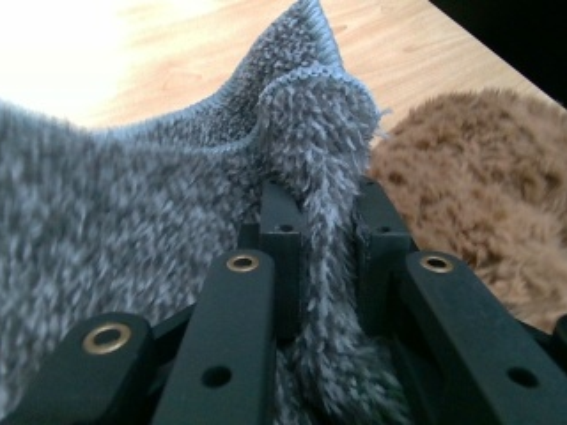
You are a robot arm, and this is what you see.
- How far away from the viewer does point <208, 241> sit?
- approx. 12.1 cm
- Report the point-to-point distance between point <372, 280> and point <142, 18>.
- approx. 31.0 cm
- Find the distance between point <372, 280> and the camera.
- approx. 8.3 cm
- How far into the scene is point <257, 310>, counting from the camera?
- approx. 6.3 cm
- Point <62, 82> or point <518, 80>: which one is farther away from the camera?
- point <518, 80>
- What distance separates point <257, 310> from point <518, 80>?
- approx. 46.8 cm
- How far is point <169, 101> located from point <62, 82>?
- approx. 6.7 cm
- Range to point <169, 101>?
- approx. 26.9 cm
